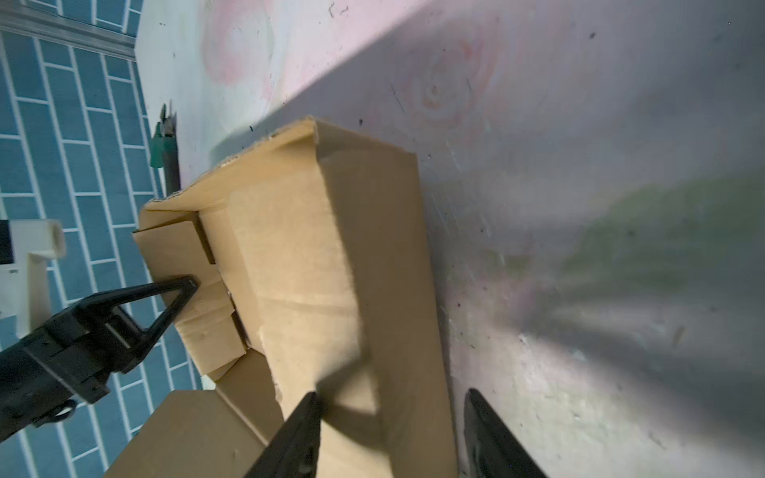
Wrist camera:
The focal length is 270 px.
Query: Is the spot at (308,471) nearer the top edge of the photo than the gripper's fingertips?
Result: no
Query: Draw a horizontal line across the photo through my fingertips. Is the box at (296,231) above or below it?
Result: above
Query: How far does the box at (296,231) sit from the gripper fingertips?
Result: 63mm
